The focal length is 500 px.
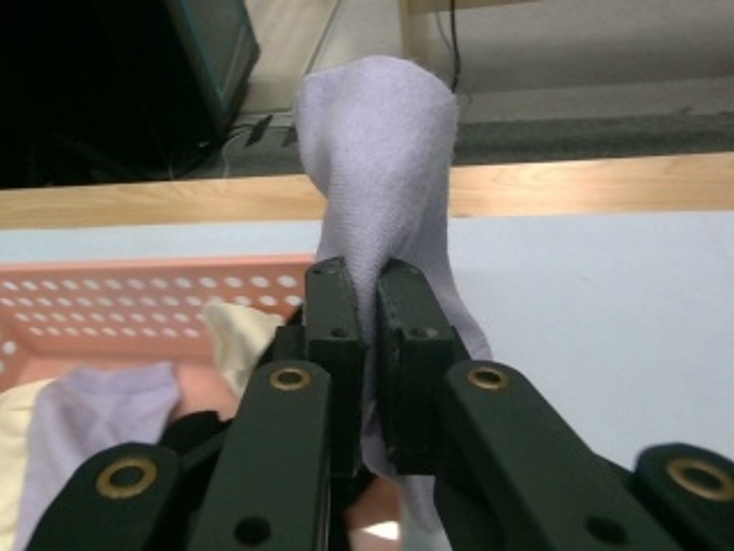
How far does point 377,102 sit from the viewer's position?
11.0cm

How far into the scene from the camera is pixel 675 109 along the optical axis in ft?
4.617

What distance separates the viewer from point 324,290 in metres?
0.094

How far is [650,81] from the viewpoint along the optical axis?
1.500 m

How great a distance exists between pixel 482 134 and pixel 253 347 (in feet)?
4.431

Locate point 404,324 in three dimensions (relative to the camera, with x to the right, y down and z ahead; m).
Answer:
(0.006, 0.008, 0.082)

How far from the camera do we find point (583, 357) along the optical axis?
283mm

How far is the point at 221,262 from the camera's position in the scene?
0.252m

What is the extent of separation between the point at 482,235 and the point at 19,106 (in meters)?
1.362

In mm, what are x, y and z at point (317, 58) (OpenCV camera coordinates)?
(-193, -838, 1913)

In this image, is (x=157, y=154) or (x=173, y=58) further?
(x=157, y=154)

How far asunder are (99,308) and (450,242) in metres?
0.233

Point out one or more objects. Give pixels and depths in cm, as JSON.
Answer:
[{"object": "lilac knitted sock", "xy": [381, 161], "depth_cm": 10.5}]

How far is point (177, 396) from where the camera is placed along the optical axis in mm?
293

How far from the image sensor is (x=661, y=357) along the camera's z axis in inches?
10.88

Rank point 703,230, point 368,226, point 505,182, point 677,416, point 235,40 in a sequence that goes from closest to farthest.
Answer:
point 368,226
point 677,416
point 703,230
point 505,182
point 235,40

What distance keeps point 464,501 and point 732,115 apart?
64.59 inches

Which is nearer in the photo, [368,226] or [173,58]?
[368,226]
